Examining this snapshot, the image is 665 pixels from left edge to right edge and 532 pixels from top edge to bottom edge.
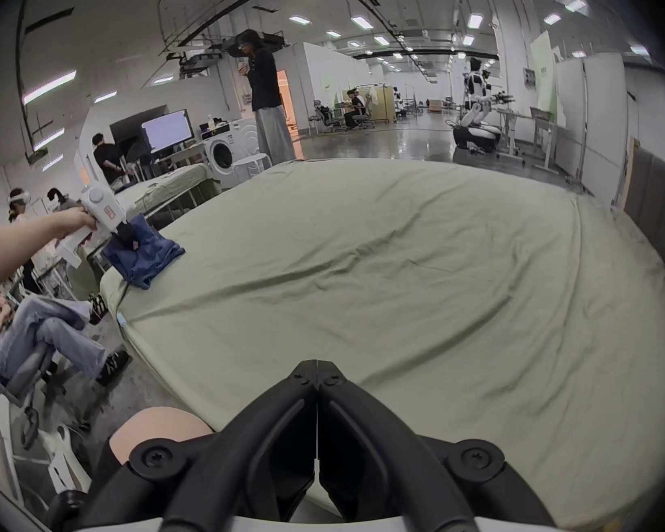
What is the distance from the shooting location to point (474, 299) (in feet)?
1.02

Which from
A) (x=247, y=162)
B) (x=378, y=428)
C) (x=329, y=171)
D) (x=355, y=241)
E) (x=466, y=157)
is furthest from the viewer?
(x=466, y=157)

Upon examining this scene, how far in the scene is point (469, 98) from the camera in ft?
8.62

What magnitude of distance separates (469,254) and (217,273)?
20.12 inches

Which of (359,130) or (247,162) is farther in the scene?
(359,130)

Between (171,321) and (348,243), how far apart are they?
0.38m

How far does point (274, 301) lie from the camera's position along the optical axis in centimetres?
36.8

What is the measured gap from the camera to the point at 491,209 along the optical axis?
52.5cm

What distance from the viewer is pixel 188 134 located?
15.090 ft

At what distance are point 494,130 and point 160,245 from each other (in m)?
4.86

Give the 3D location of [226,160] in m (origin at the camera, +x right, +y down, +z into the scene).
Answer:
(-1.316, -1.339, 2.509)

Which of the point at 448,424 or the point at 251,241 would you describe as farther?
the point at 251,241

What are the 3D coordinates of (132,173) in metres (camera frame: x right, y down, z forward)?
(-5.149, -2.456, 4.155)

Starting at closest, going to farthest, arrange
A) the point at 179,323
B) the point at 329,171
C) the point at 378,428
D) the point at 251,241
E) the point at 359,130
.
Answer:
the point at 378,428 < the point at 179,323 < the point at 251,241 < the point at 329,171 < the point at 359,130

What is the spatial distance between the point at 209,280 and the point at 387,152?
3584mm

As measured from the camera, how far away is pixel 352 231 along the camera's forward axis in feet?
1.67

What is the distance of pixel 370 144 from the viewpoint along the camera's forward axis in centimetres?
397.1

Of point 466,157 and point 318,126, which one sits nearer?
point 466,157

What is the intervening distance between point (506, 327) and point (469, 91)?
13.596 feet

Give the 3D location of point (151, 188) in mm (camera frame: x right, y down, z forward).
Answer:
(-1298, -573, 1269)

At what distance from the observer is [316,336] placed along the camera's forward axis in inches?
12.00

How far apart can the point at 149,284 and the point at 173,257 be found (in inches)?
4.37

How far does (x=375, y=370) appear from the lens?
25.3cm
